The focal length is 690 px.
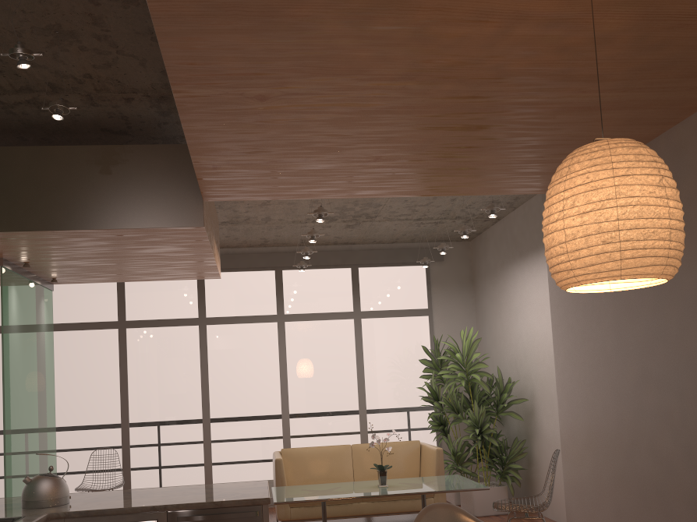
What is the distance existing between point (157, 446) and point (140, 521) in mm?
5207

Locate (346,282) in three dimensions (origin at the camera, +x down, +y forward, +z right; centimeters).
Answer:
(29, 923, -3)

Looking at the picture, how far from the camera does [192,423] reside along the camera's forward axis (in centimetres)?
861

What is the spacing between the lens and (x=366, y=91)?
3158mm

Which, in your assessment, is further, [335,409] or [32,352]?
[335,409]

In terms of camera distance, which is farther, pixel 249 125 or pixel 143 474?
pixel 143 474

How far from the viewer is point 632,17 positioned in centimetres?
268

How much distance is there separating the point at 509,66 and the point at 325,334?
20.9ft

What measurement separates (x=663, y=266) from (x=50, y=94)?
12.4 feet

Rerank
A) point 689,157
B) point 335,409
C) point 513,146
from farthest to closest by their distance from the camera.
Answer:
point 335,409
point 513,146
point 689,157

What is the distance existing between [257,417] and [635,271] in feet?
23.9

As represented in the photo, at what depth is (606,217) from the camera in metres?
2.03

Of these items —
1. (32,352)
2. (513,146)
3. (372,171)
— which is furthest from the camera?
(32,352)

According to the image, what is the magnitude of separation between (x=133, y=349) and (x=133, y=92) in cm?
501

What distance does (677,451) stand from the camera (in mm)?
3739

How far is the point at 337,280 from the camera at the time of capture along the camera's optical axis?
921 cm

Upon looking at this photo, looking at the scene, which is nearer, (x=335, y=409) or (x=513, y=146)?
(x=513, y=146)

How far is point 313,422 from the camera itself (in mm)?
8818

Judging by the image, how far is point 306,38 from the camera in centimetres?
267

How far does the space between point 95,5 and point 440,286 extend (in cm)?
662

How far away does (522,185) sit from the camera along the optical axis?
480cm

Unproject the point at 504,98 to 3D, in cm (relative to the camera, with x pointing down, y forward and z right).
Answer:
(-75, 333, 73)

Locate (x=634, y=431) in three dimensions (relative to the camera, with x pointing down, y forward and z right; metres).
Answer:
(1.04, 4.17, 1.75)
